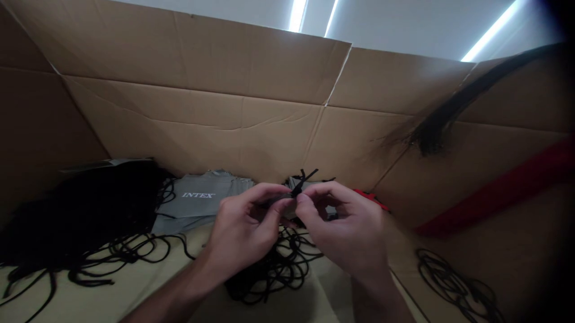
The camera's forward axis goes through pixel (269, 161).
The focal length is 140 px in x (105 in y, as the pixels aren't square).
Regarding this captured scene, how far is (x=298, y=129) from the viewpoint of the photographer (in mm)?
484

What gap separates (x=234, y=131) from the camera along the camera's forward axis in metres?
0.478

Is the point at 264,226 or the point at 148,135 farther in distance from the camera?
the point at 148,135

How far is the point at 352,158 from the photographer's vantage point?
1.879 feet

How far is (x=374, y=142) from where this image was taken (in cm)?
52.6

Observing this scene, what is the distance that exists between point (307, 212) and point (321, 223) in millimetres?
19

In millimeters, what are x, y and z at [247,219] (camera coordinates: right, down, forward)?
(-23, 81, 149)

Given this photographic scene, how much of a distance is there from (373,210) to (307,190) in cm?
6.8

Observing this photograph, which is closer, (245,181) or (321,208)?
(321,208)

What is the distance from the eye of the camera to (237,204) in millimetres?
146

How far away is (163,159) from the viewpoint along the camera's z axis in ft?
1.765

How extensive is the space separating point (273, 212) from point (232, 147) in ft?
1.325

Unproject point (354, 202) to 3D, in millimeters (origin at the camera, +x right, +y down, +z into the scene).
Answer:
(86, 55, 145)

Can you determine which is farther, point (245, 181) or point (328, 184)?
point (245, 181)

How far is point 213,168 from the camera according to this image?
1.878ft

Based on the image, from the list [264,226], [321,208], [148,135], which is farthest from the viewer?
[148,135]

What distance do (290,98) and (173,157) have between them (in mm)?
494

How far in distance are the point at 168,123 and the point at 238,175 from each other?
338mm

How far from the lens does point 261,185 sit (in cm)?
17.0

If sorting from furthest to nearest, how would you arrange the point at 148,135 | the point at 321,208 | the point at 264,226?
the point at 148,135, the point at 321,208, the point at 264,226

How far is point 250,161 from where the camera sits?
0.558m

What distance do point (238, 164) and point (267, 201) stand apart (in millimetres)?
392

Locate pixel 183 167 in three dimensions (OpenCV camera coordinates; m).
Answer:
(-0.343, 0.032, 0.564)
